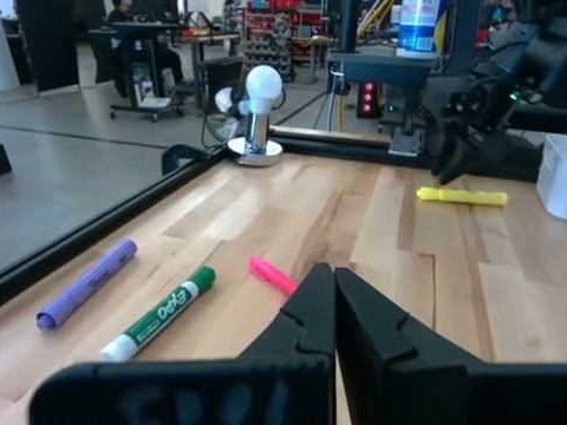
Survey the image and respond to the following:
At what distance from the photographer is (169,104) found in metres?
3.896

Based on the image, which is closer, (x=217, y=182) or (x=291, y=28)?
(x=217, y=182)

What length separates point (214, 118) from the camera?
3.621 m

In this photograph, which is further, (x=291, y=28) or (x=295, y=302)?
(x=291, y=28)

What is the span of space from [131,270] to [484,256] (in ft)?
1.196

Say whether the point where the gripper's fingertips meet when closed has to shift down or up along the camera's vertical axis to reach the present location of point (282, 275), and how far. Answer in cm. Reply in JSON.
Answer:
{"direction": "down", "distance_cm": 3.8}

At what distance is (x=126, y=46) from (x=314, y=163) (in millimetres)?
3731

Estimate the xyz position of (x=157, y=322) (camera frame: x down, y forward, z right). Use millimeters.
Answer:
(84, 294, -95)

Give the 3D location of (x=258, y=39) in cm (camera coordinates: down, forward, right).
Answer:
(-216.3, 480.6, -31.3)

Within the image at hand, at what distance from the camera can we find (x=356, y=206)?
510mm

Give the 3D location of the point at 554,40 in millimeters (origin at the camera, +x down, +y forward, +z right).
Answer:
(-166, 354, 262)

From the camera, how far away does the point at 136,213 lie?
0.476m

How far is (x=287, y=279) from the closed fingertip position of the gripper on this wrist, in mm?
244

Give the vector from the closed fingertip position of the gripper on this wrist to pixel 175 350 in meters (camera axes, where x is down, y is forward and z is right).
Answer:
(0.082, 0.177, -0.095)

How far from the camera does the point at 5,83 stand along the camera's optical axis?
464.7cm

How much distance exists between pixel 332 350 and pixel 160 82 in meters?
4.262

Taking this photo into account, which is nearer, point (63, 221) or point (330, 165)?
point (330, 165)

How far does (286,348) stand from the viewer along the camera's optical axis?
6.2 centimetres

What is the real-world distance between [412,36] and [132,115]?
147.69 inches

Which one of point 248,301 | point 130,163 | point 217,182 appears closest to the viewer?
point 248,301

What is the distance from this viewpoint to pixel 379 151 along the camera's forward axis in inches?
26.02

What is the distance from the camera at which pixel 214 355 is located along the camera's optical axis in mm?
281

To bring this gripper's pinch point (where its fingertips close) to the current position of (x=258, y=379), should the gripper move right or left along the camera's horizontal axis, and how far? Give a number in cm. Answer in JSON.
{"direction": "left", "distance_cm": 1.8}

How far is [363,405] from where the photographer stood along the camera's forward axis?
7.3 cm

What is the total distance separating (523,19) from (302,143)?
390mm

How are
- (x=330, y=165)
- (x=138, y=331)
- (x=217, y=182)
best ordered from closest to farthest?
(x=138, y=331) < (x=217, y=182) < (x=330, y=165)

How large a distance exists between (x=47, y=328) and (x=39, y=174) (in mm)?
2811
